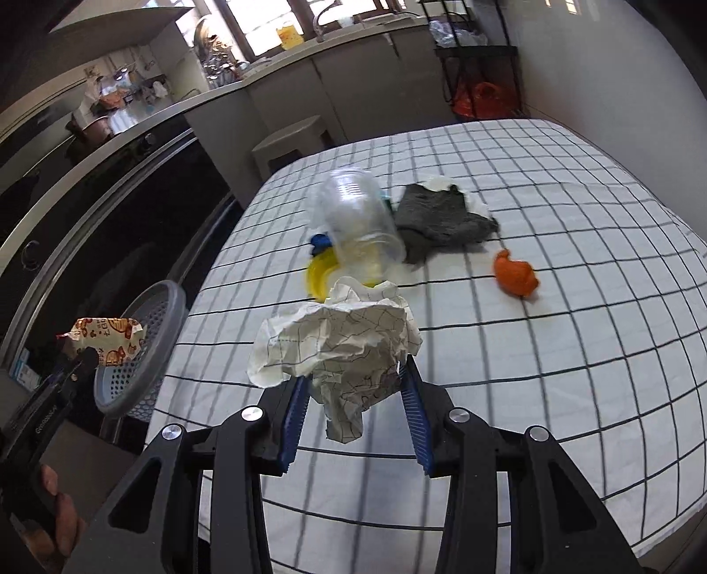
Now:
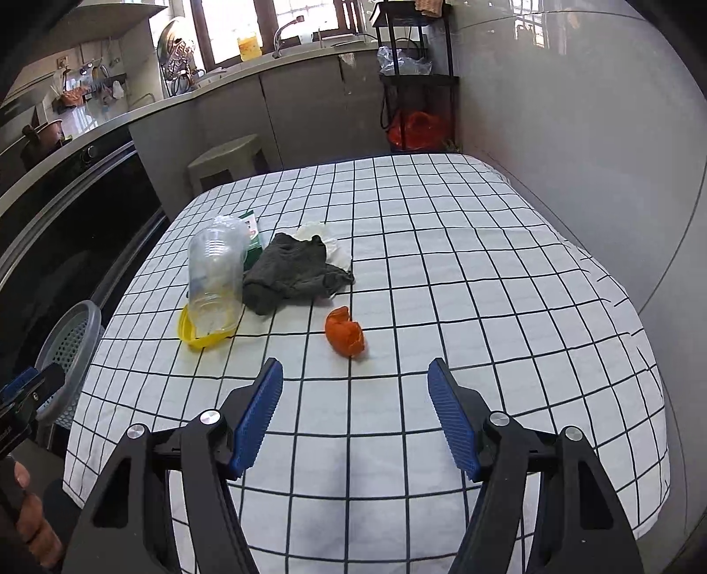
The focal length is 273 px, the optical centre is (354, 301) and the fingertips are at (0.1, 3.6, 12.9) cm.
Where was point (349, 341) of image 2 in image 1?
[525, 279]
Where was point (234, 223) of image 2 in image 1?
[362, 172]
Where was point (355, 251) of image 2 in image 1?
[487, 202]
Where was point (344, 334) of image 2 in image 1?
[519, 272]
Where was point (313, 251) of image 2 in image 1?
[452, 200]
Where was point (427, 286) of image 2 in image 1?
[566, 233]
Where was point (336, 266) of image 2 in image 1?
[478, 214]
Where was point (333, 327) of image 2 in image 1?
[504, 266]
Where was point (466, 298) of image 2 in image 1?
[600, 244]
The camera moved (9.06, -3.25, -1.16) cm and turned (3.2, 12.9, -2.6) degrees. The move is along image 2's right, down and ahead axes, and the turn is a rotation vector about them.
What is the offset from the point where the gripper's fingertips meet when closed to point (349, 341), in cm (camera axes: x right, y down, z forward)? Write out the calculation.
Same point in image 1: (525, 279)
Lens distortion: too large to triangulate
Depth by eye ≈ 21.2 cm
Right of the camera = (x - centre x) × depth / focal length = (349 - 354) × 21.2 / 273 = -0.4 cm
Down from the camera = (y - centre y) × depth / focal length = (341 - 301) × 21.2 / 273 = 3.1 cm
From the fingertips = (right, down, depth) - fingertips = (-0.4, 3.1, 21.2) - (0.1, 3.6, 12.9) = (-0.5, -0.5, 8.3) cm
Between the fingers? no
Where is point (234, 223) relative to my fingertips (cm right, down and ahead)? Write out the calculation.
Same point in image 1: (362, 172)
Lens distortion: too large to triangulate
Depth by eye ≈ 28.0 cm
Right of the camera ≈ -13.6 cm
Down from the camera ≈ -8.9 cm
From the fingertips = (right, down, depth) - fingertips = (-13.6, -8.9, 28.0) - (0.1, 3.6, 12.9) = (-13.7, -12.5, 15.1) cm
Between the fingers? no
